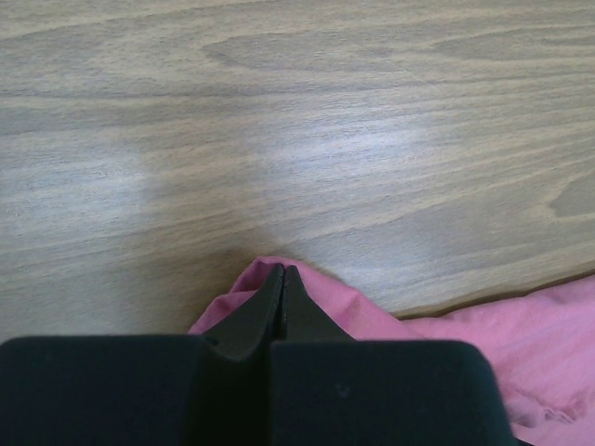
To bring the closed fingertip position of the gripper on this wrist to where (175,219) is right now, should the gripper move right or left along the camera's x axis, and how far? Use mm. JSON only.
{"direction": "left", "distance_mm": 48}

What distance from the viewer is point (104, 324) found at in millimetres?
155

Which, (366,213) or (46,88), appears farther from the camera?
(366,213)

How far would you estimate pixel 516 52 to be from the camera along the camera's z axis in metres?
0.200

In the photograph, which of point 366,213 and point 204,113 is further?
point 366,213

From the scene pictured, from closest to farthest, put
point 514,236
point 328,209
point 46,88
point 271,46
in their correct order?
point 46,88 < point 271,46 < point 328,209 < point 514,236

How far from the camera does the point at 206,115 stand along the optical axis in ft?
0.509

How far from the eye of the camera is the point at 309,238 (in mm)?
179

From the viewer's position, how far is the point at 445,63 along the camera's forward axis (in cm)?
18.7

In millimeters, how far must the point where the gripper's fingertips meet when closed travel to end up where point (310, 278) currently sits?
30

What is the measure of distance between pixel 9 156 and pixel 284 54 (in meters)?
0.117

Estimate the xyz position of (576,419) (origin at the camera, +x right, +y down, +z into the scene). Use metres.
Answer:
(0.196, 0.136, 0.256)

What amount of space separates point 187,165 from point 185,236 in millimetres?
31

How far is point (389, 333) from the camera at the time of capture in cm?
18.6

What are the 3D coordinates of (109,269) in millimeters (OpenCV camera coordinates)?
(-81, 18, 153)

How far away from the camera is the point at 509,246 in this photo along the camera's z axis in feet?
0.728

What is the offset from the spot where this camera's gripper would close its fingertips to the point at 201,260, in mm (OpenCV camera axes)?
(-38, -4, 15)

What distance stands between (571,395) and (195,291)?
26.4 centimetres

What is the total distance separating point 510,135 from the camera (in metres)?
0.208

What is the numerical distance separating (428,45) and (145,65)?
13.5cm

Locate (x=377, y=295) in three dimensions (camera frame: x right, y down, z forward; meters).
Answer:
(0.042, 0.037, 0.198)

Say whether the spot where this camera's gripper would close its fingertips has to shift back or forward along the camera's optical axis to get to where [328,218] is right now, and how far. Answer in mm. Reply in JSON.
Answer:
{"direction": "forward", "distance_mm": 32}

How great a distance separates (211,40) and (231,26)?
0.034 ft

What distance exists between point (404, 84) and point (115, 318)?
17.5 cm

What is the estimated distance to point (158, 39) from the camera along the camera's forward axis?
0.144 m

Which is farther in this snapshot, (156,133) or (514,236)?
(514,236)

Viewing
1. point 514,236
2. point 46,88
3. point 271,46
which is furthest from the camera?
point 514,236
